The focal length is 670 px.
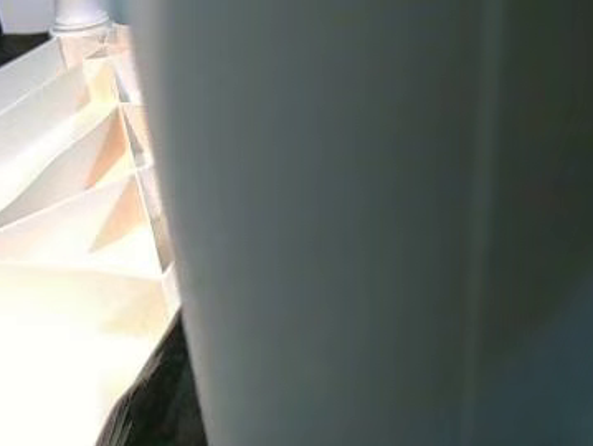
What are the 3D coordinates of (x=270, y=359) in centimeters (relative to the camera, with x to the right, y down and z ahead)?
(-0.2, 1.2, 5.9)

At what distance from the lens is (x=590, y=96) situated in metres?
0.043

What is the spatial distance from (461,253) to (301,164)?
14 mm

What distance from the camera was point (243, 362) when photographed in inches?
2.38

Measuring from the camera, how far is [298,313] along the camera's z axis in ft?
0.183

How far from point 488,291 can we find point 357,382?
0.014 meters

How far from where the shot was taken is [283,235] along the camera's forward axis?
53 mm

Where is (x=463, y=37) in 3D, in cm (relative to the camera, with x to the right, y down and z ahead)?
(1.1, -1.2, 4.3)

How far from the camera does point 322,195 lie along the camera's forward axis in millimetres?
51

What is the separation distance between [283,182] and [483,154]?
0.015 metres

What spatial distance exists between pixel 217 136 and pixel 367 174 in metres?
0.013

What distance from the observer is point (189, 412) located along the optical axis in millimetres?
67

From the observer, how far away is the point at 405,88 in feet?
0.148

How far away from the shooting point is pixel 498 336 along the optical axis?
53 mm

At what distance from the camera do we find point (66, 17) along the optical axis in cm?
56.3

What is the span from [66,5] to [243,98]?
576 mm

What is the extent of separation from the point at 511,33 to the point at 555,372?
28 mm

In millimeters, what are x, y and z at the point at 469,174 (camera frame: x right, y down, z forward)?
(12, -4, 47)
